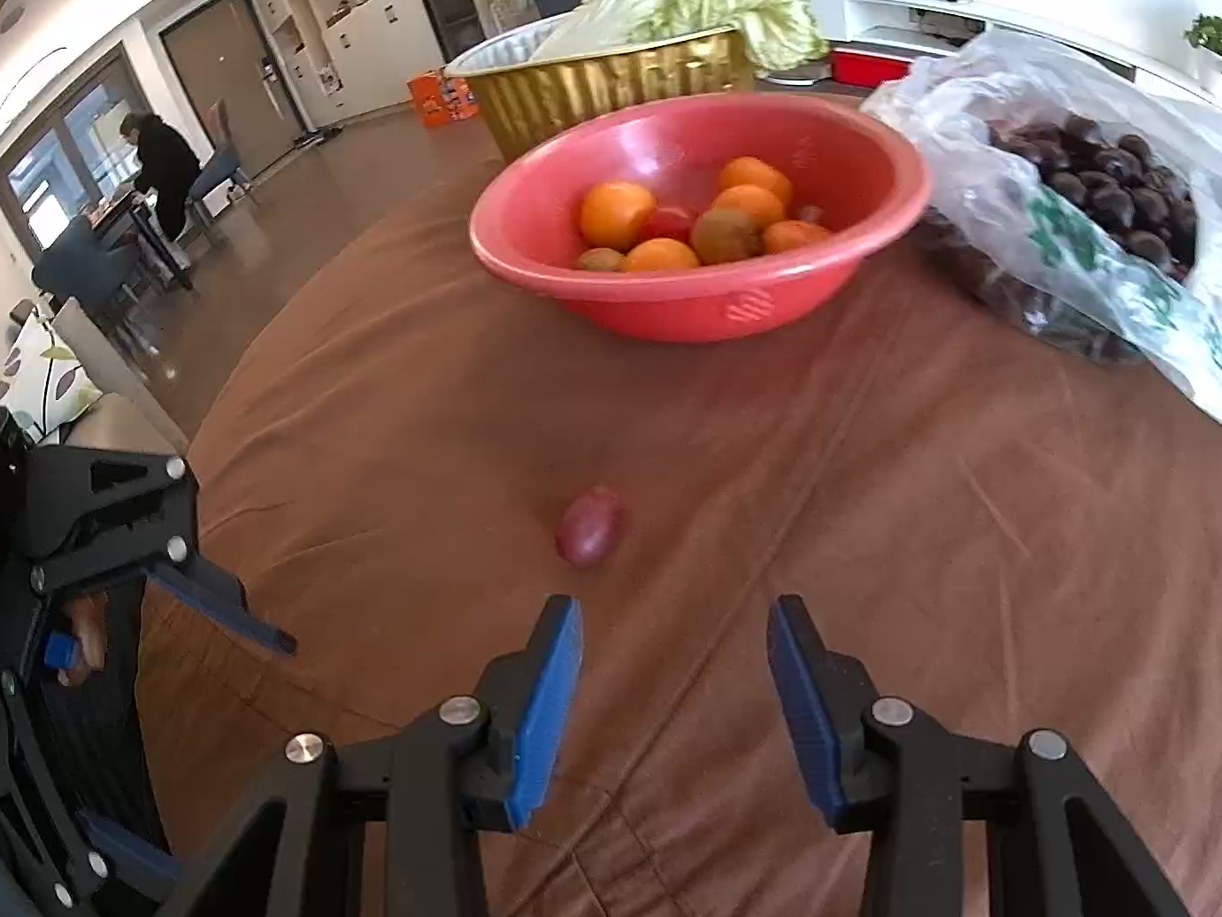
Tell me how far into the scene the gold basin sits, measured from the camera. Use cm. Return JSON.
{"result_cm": 26.3}
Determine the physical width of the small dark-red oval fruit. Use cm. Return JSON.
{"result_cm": 2.5}
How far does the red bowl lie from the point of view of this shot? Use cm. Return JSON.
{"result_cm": 18.3}
